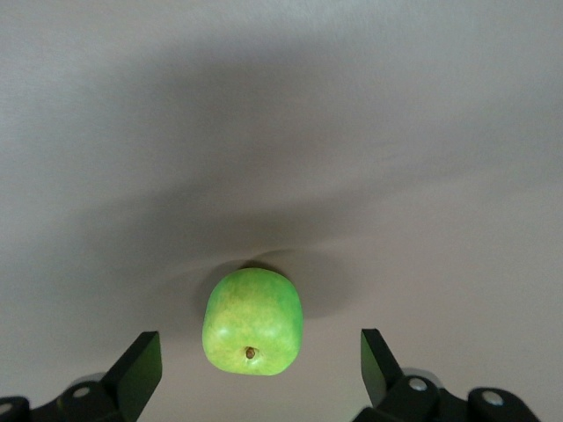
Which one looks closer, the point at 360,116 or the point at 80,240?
the point at 360,116

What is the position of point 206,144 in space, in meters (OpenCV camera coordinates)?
(-0.054, -0.047, 0.236)

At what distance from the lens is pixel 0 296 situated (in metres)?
0.306

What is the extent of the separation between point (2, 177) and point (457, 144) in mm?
329

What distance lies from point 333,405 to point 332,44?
36.6 centimetres

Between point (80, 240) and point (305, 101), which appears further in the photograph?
point (80, 240)

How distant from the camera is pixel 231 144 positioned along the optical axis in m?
0.236

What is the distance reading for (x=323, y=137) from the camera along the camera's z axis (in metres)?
0.232

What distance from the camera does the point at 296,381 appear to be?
36.0 centimetres

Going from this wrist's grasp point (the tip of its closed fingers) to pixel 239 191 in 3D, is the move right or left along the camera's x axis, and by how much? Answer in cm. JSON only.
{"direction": "left", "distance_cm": 2.2}

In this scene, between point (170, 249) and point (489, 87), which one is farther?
point (170, 249)

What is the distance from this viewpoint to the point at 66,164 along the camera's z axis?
244 mm

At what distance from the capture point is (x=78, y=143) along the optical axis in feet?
0.775

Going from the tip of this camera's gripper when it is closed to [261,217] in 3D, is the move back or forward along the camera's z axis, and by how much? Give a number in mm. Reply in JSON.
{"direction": "forward", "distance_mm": 100}

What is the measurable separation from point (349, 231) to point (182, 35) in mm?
178

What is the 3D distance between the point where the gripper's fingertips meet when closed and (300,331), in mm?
102

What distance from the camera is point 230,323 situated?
0.780 ft

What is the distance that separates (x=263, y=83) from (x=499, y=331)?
310 mm

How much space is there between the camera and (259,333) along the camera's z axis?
0.776 ft

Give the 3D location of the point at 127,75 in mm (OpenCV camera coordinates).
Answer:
(-99, -87, 214)

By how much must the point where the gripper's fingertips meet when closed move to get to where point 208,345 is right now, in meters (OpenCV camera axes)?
(-0.044, 0.037, 0.082)

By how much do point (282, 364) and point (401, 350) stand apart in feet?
0.482

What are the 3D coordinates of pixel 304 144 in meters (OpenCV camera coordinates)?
(0.015, -0.047, 0.235)

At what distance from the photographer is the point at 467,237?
10.65 inches

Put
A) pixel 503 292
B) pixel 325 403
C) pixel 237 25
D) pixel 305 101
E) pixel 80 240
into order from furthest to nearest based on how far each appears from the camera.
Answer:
pixel 325 403 > pixel 503 292 > pixel 80 240 > pixel 305 101 > pixel 237 25

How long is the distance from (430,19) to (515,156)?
0.114m

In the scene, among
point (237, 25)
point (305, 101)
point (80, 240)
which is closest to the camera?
point (237, 25)
